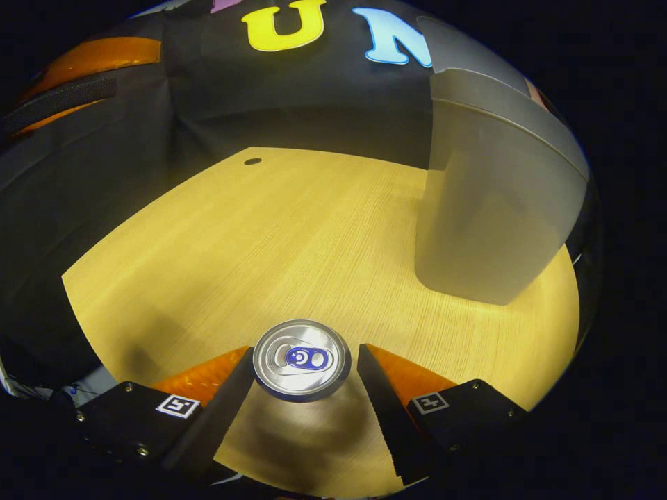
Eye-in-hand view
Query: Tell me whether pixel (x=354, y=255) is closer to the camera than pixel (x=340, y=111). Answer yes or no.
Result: Yes
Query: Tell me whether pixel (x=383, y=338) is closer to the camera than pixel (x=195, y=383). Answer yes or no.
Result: No
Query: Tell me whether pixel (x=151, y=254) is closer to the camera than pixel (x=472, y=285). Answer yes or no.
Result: No
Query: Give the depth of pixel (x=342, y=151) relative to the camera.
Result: The depth is 607 mm.
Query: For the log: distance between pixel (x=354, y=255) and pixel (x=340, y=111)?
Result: That's roughly 493 mm.
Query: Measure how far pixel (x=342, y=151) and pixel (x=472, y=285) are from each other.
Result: It comes to 551 mm.
